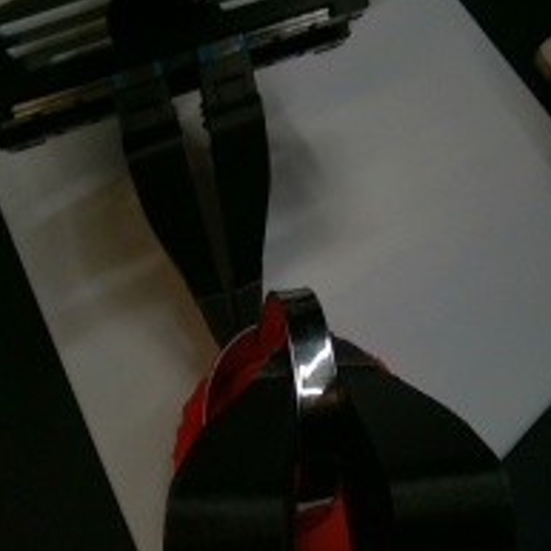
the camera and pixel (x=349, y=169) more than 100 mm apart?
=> yes
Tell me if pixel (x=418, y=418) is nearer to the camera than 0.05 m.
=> no
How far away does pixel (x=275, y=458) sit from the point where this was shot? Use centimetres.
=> 7.9 cm
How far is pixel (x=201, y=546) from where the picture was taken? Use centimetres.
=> 6.9 cm
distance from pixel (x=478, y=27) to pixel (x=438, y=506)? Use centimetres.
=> 25.9 cm
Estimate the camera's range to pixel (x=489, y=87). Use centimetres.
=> 25.3 cm
